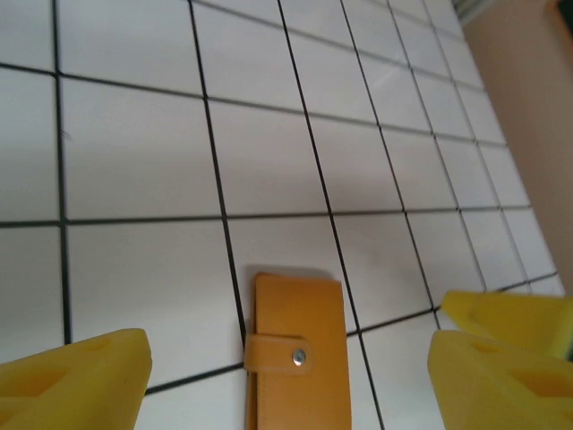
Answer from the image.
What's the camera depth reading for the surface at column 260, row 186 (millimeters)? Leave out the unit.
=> 280
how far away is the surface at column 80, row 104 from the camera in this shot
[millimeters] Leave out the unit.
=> 227
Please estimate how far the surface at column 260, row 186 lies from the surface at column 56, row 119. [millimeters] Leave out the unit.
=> 142
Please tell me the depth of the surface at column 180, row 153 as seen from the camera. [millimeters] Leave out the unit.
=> 253
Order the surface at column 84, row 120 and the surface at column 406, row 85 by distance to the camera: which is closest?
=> surface at column 84, row 120
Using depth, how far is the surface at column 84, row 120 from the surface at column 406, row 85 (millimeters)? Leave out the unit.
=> 375
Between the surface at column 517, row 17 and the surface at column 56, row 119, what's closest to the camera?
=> surface at column 56, row 119
